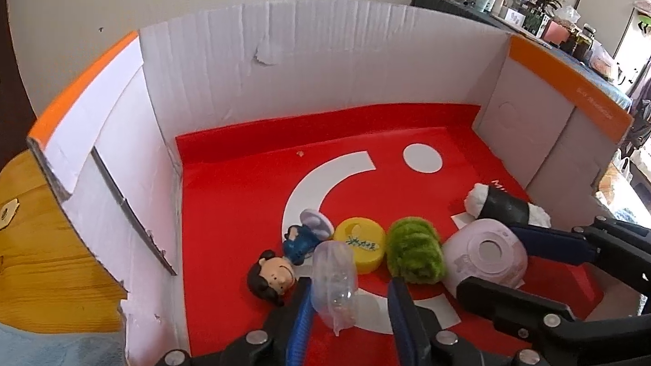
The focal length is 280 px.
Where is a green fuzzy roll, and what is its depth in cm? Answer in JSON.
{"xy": [415, 251], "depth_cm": 13.5}
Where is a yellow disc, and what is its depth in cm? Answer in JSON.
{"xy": [361, 244], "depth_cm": 14.5}
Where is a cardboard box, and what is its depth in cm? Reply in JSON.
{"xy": [277, 80], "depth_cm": 16.2}
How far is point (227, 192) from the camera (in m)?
0.170
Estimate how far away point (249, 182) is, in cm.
17.6
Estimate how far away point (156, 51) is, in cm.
11.1
